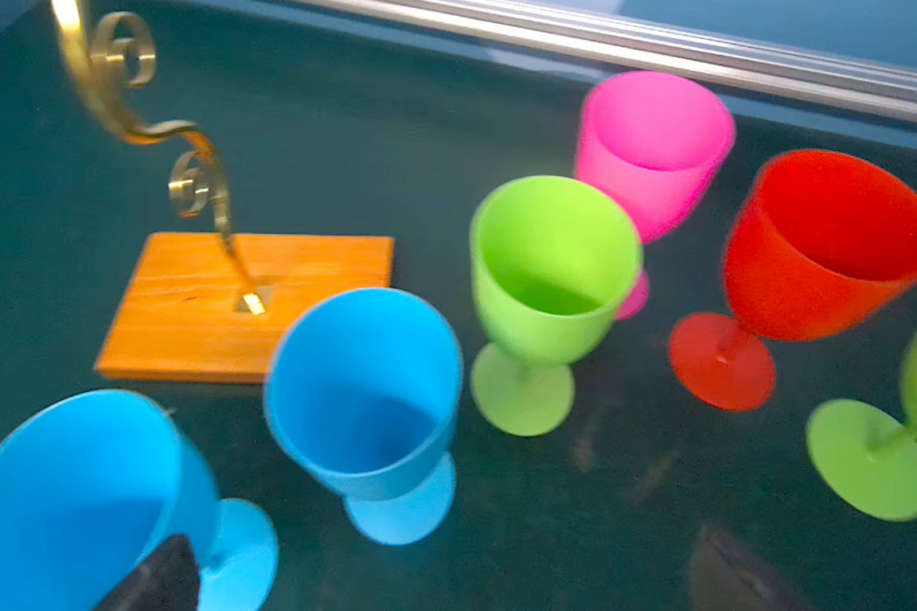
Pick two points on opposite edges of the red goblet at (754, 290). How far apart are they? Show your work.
Real size ~ 17.8 cm
Edge pixels: (670, 357), (898, 179)
Size in the image = sqrt((898 - 670)**2 + (357 - 179)**2) = 289 px
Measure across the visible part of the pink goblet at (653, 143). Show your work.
Real size ~ 8.9 cm
Edge pixels: (594, 87), (704, 192)
Size in the image = sqrt((704 - 594)**2 + (192 - 87)**2) = 152 px
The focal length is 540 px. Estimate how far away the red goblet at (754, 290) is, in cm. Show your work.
Depth = focal length * real size / size in the image = 540 * 17.8 / 289 = 33.3 cm
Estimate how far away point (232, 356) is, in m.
0.40
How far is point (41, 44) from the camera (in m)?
0.66
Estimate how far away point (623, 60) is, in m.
0.53
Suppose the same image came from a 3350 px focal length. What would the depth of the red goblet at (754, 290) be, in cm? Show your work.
Depth = focal length * real size / size in the image = 3350 * 17.8 / 289 = 206.3 cm
